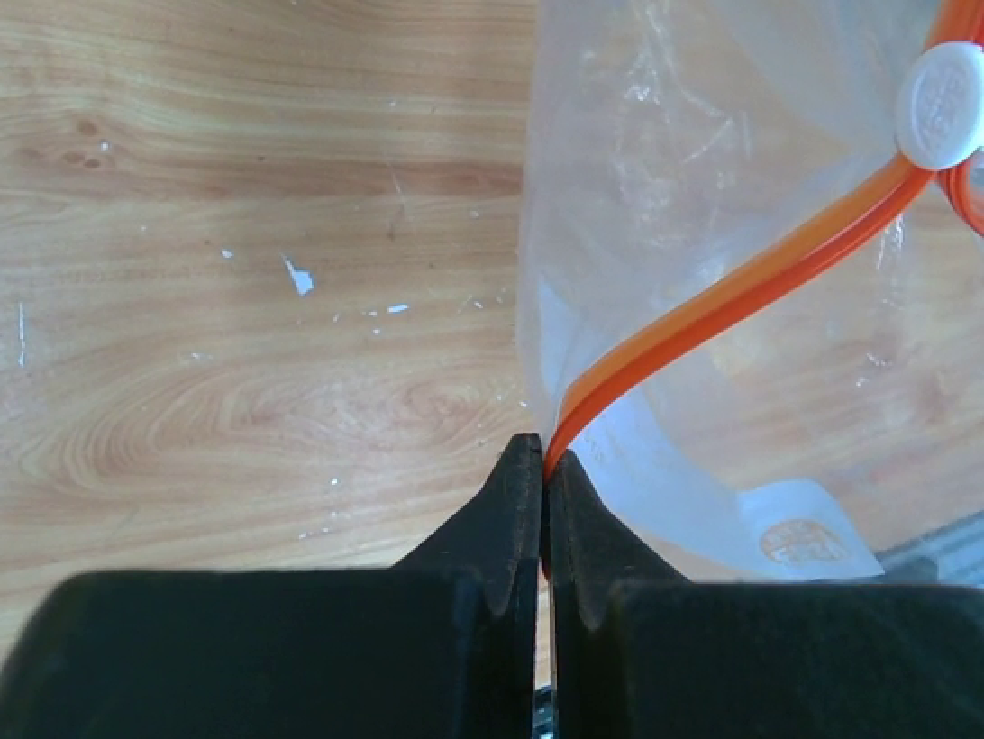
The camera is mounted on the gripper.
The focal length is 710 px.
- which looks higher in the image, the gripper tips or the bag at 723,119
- The bag at 723,119 is higher in the image.
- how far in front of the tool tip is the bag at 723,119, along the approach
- 26.3 cm along the approach axis.
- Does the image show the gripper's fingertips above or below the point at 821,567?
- In the image, the gripper's fingertips are above the point at 821,567.
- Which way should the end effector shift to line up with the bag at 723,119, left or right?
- Easy: right.
